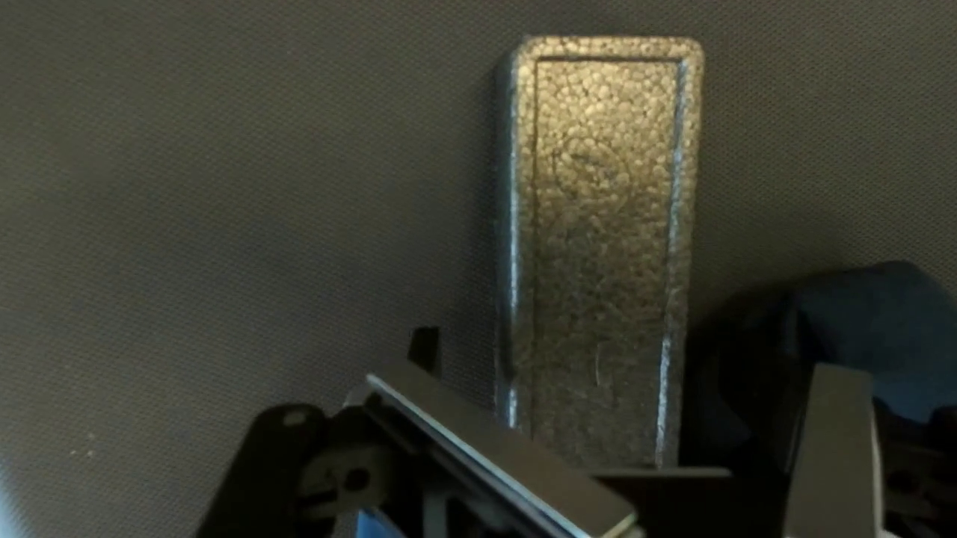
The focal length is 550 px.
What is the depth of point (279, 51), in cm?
14.4
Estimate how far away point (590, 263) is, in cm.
14.2
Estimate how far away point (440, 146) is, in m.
0.153
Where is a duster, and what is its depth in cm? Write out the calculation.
Pixel: (599, 247)
Edge pixels: (500, 248), (691, 255)
Apparent size = √((691 − 500)² + (255 − 248)²) = 191 px
Real size ≈ 4.9 cm
Distance from the camera = focal length × real size ÷ apparent size = 550 × 4.9 ÷ 191 = 14.1 cm
